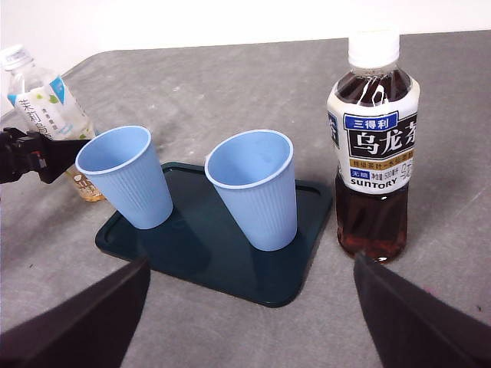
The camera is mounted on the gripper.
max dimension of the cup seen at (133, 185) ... 12 centimetres
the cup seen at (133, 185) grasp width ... 8 centimetres
